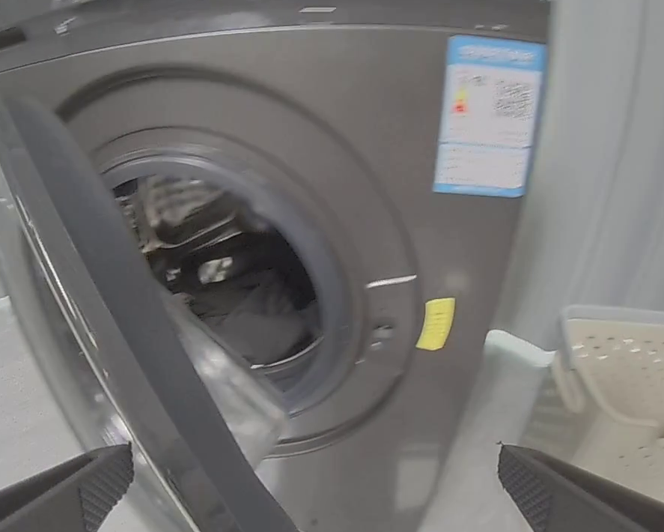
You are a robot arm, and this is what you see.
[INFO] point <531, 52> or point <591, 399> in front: Point <531, 52>
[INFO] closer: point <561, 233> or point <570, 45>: Point <570, 45>
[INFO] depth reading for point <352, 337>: 0.363 m
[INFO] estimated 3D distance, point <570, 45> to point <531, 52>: 0.656 m
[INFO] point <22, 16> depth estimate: 0.239 m
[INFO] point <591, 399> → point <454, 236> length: 0.337 m
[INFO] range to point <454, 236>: 0.300 m
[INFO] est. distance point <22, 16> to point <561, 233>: 1.032 m
